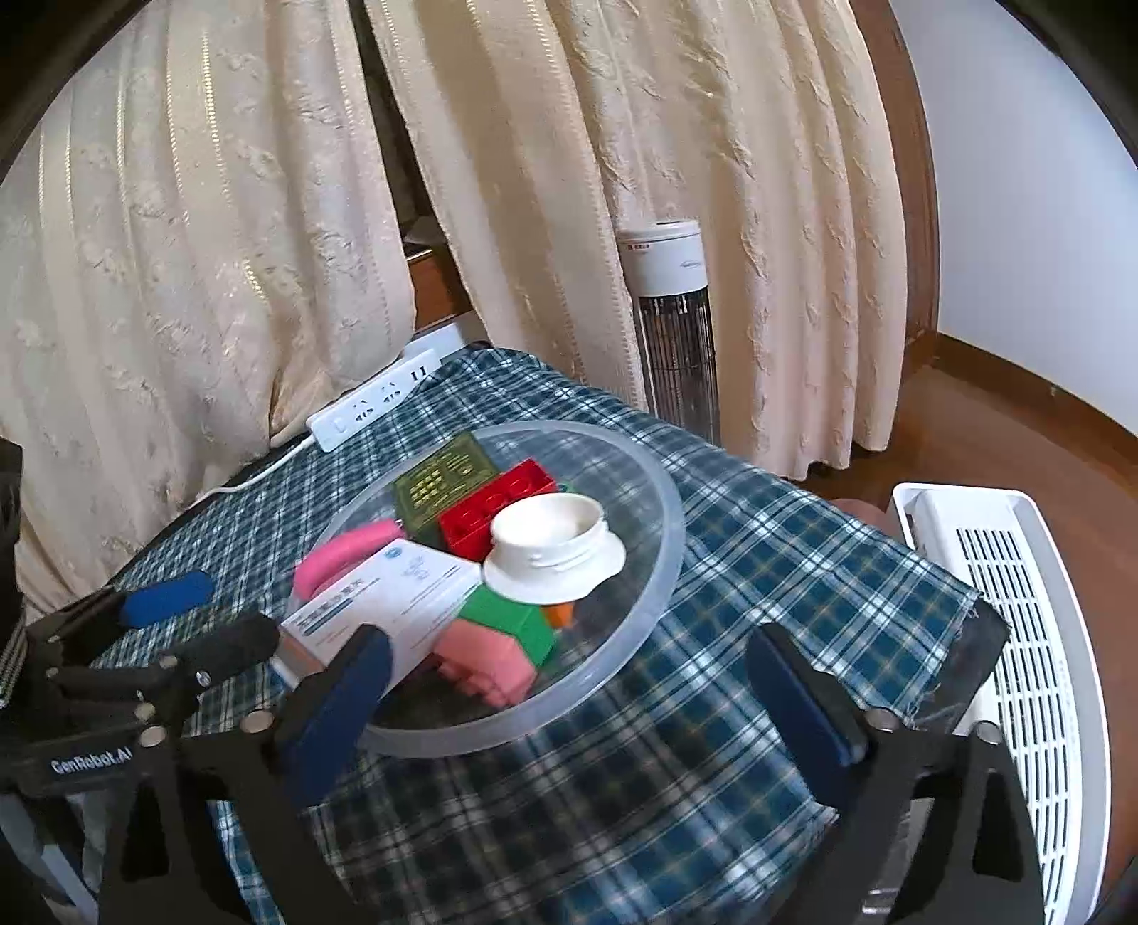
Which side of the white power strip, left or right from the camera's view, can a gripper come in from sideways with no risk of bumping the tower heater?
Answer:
left
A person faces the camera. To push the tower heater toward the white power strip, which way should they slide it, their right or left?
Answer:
right
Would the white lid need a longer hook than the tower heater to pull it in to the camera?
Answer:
no
